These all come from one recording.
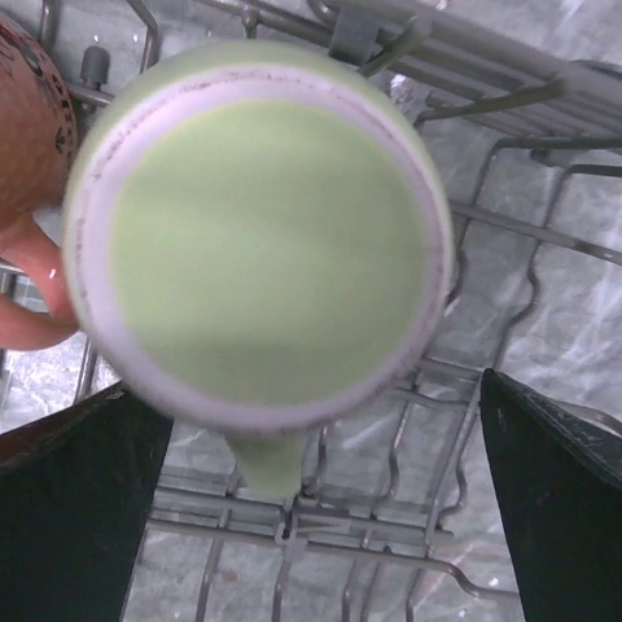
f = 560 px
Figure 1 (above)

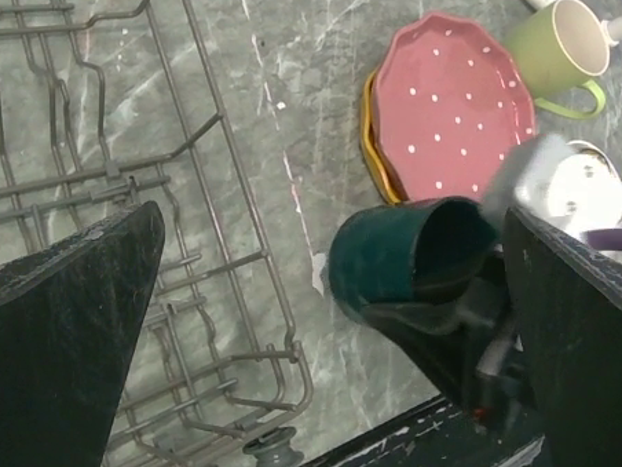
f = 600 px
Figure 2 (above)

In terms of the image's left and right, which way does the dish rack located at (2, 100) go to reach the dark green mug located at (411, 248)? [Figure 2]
right
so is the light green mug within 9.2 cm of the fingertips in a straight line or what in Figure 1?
yep
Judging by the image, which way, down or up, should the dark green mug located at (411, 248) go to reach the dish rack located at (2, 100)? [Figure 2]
up
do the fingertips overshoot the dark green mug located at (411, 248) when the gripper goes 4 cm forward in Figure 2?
nope
